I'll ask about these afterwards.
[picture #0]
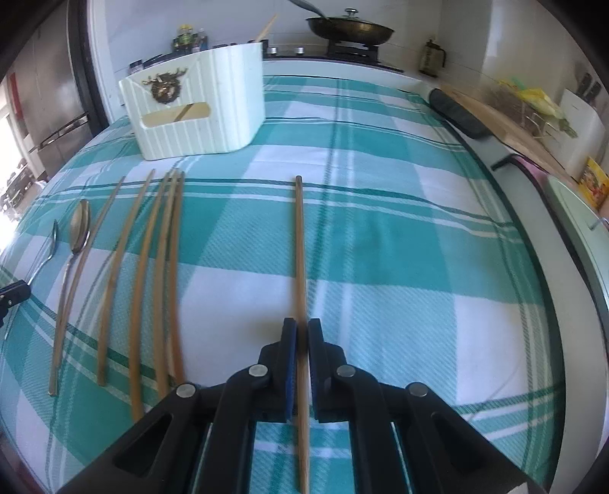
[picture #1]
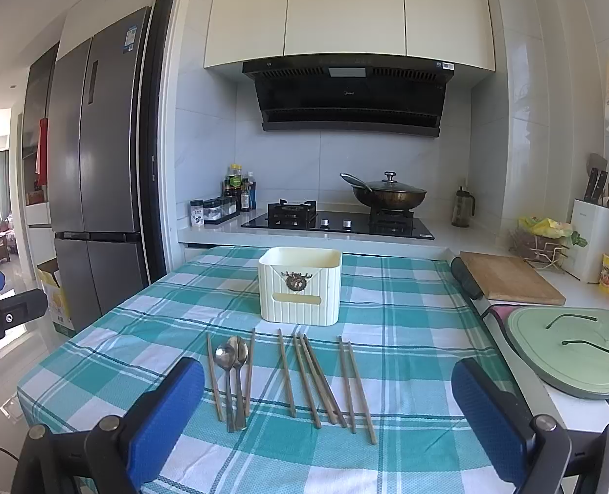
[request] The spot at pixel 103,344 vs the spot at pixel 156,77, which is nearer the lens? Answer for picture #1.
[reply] spot at pixel 103,344
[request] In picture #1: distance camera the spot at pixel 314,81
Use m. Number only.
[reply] 1.239
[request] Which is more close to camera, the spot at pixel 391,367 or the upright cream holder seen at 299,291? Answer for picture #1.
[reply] spot at pixel 391,367
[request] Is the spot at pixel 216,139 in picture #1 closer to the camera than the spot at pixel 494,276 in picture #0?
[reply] No
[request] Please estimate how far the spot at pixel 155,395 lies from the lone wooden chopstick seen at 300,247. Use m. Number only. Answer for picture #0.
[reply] 0.134
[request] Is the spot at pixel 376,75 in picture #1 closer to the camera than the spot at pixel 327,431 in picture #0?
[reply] No
